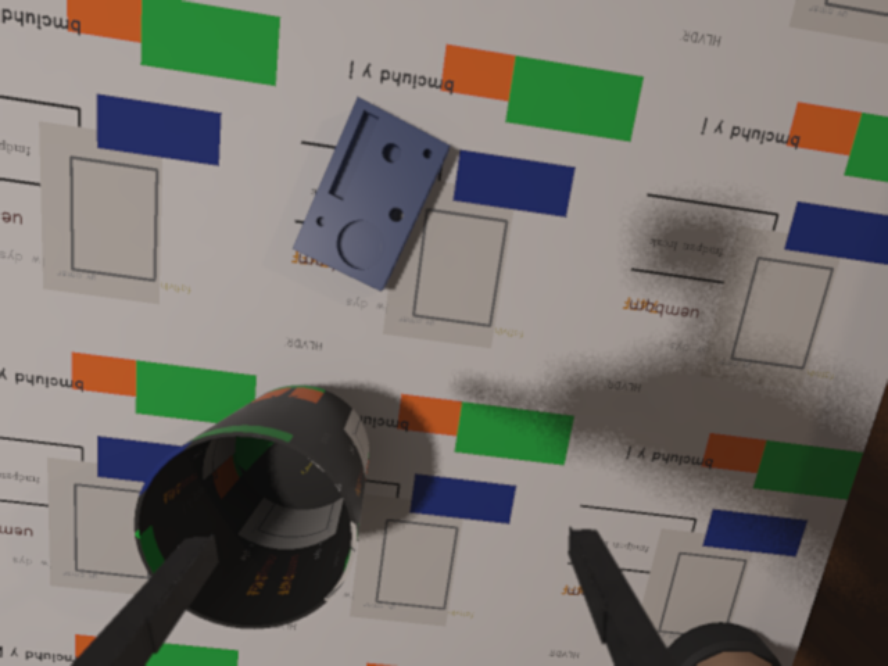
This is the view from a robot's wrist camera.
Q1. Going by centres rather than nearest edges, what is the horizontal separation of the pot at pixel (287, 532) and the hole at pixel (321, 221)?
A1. 15.7 cm

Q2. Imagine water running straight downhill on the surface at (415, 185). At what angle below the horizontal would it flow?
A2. 0°

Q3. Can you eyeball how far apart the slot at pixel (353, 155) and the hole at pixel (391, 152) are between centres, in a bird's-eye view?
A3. 2.2 cm

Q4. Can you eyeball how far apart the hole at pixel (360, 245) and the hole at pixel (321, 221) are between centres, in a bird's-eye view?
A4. 2.7 cm

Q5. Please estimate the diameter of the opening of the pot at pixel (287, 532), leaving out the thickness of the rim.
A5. 10.4 cm

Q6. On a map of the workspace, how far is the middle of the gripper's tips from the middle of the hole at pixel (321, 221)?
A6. 10.9 cm

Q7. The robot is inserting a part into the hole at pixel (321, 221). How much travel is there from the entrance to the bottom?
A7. 0.5 cm

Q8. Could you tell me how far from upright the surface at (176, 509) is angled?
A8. 4°

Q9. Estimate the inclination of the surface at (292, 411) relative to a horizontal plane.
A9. 86°

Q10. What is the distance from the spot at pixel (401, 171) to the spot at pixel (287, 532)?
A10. 24.3 cm

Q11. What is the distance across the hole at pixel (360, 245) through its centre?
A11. 3.0 cm

